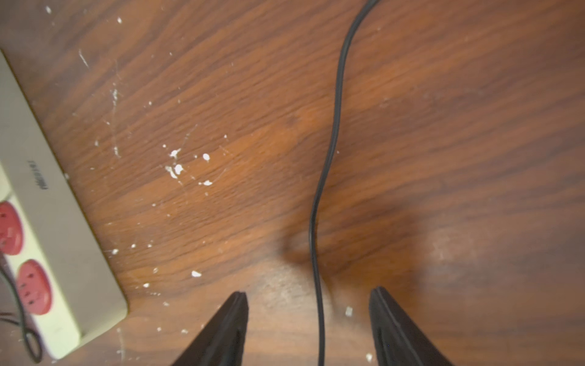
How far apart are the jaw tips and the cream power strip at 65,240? 18.8 centimetres
